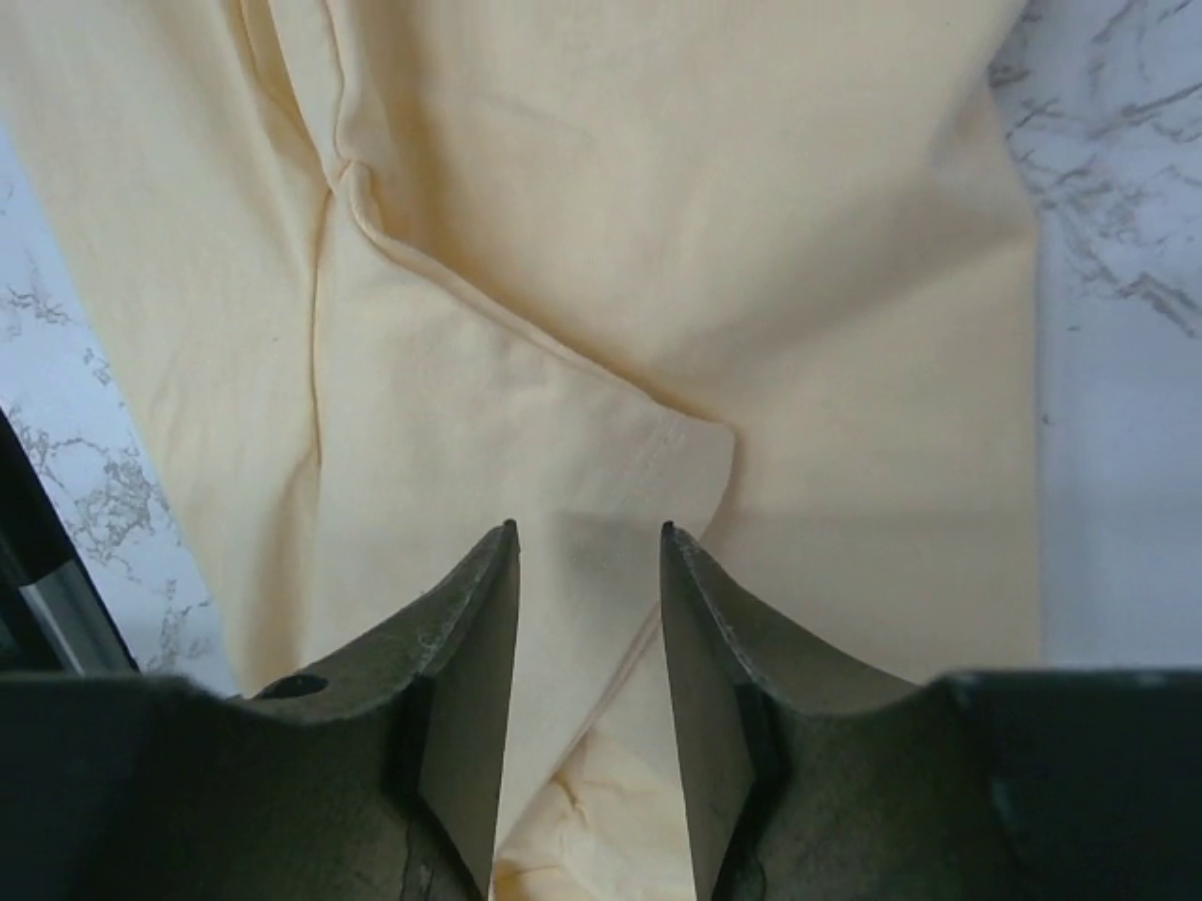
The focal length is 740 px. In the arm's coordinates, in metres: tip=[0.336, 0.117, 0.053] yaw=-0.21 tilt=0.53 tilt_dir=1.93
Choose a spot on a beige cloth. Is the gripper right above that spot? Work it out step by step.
Beige cloth: pixel (402, 252)
Going straight down, the gripper lands at: (616, 506)
Error right in the picture ≈ -0.047 m
Error up in the picture ≈ 0.054 m
Picture right, in the arm's axes = (cos(yaw), sin(yaw)) = (cos(-0.21), sin(-0.21)) = (0.978, -0.208)
Picture up, in the arm's axes = (-sin(yaw), cos(yaw)) = (0.208, 0.978)
Move = error right · picture right + error up · picture up = -0.047 · (0.978, -0.208) + 0.054 · (0.208, 0.978) = (-0.035, 0.063) m
Target = tip + move = (0.336, 0.117) + (-0.035, 0.063) = (0.301, 0.180) m
Distance to move = √((-0.035)² + 0.063²) = 0.072 m
Lined up (within 0.02 m)? 0.072 ≥ 0.02, so no
